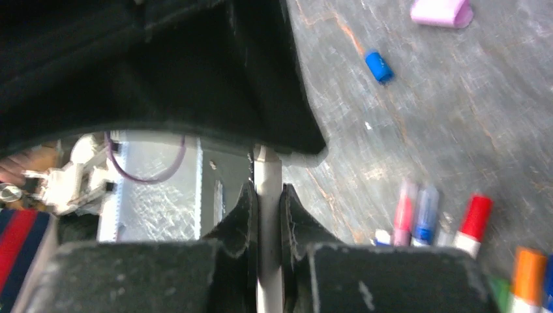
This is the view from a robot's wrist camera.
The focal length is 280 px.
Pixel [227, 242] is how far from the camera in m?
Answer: 0.075 meters
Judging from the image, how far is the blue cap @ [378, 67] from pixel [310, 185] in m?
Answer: 0.138 meters
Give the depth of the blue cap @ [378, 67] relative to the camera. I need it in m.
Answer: 0.265 meters
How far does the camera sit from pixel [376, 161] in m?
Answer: 0.263 meters
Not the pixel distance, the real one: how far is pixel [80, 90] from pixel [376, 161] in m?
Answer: 0.245 meters
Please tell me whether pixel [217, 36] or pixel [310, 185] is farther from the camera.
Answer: pixel [310, 185]
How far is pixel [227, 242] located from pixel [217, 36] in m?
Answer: 0.060 meters
